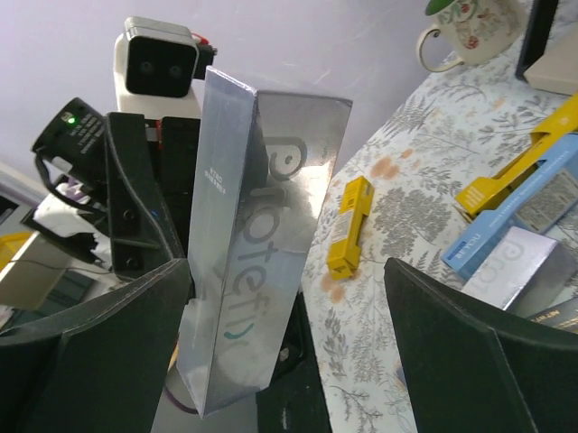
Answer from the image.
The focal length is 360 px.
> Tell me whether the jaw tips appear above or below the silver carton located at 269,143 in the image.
below
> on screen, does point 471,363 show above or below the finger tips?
below
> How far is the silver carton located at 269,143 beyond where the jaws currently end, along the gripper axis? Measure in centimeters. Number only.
1.1
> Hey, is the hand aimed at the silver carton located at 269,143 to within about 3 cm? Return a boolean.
false
